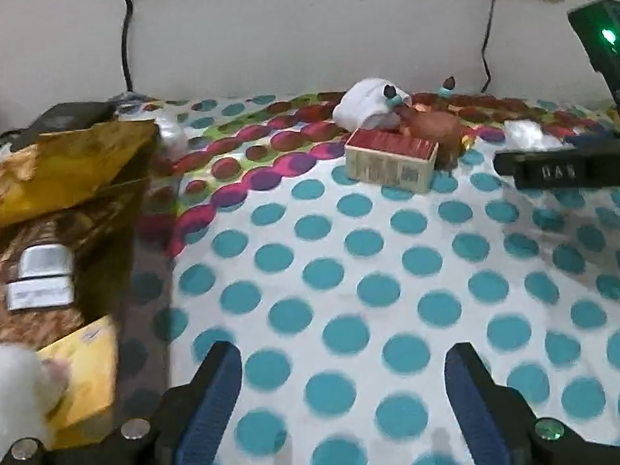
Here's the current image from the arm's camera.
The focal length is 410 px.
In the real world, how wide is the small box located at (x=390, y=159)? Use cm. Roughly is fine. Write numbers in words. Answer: Four centimetres.
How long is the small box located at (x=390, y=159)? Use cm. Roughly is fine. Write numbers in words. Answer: Six centimetres.
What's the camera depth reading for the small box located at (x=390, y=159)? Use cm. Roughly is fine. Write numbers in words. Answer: Twenty-eight centimetres.
